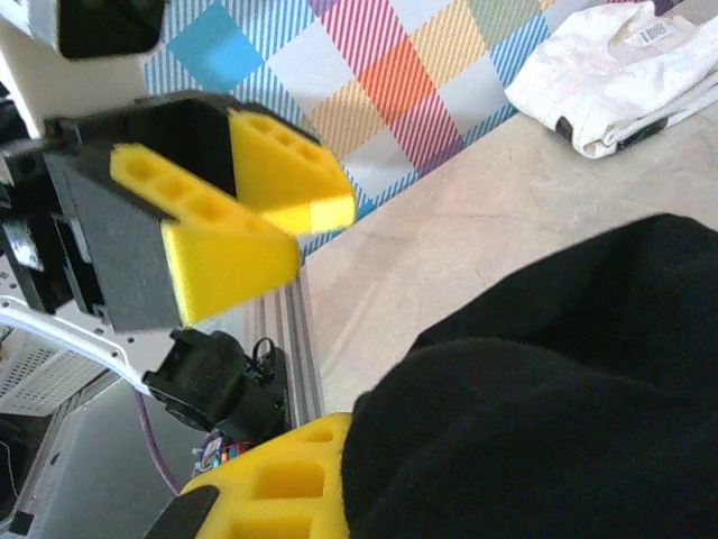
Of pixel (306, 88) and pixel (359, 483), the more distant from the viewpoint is pixel (306, 88).
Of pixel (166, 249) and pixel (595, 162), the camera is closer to pixel (166, 249).
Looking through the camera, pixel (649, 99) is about 430 millimetres away.
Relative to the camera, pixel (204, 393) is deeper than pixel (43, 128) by 257 millimetres.
